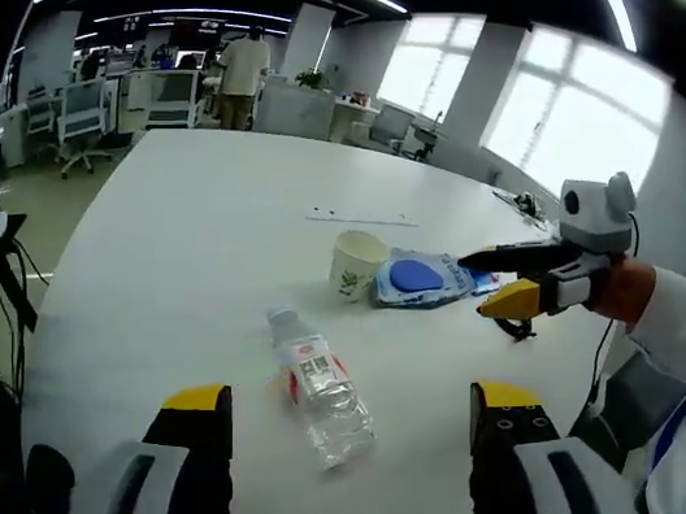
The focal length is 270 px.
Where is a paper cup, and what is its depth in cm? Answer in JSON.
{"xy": [359, 244], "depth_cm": 36.9}
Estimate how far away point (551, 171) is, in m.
1.94
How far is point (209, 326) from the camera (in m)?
0.28
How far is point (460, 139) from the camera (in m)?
2.76
